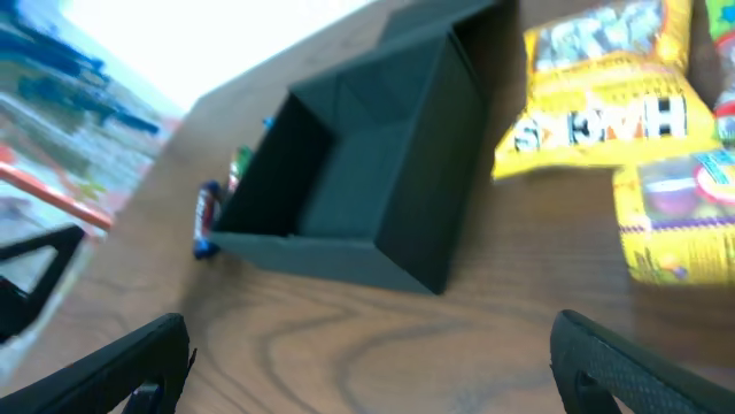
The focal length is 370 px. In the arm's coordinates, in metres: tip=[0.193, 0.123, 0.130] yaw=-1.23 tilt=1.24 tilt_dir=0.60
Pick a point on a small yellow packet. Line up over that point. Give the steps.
Small yellow packet: at (678, 224)
Spot straight below the gripper: below the picture
Offset right in the picture ≈ 0.087 m
Offset up in the picture ≈ 0.054 m
Picture right, in the arm's axes = (cos(yaw), sin(yaw)) = (cos(-1.23), sin(-1.23)) = (0.334, -0.942)
Picture up, in the arm's axes = (-sin(yaw), cos(yaw)) = (0.942, 0.334)
Move = offset right × picture right + offset up × picture up = 0.087 × (0.334, -0.942) + 0.054 × (0.942, 0.334) = (0.080, -0.064) m
Target = tip + move = (0.193, 0.123) + (0.080, -0.064) = (0.273, 0.059) m
Length of the move = √(0.080² + (-0.064)²) = 0.102 m
Lined up before moving (within 0.02 m)? 0.102 ≥ 0.02, so no
